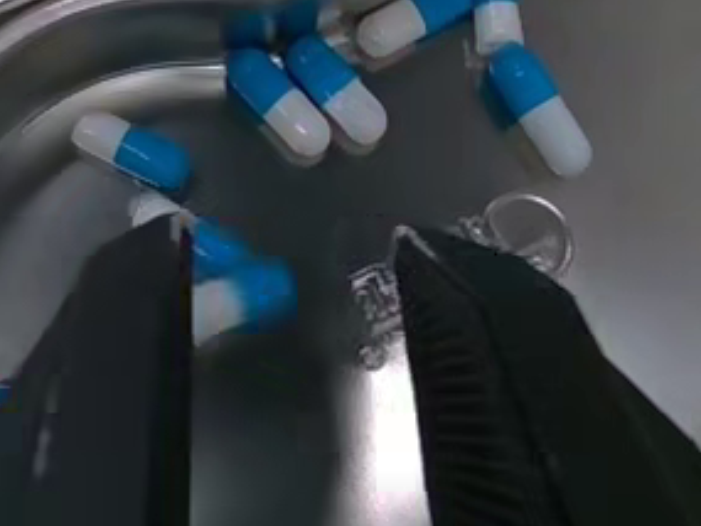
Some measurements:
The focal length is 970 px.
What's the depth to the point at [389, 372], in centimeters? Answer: It's 15.2 cm away.
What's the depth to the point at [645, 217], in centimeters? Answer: It's 16.1 cm away.
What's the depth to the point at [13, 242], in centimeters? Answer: It's 14.4 cm away.
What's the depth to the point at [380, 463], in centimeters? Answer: It's 15.0 cm away.
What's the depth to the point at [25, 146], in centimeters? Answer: It's 14.4 cm away.
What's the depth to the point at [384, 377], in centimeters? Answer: It's 15.2 cm away.
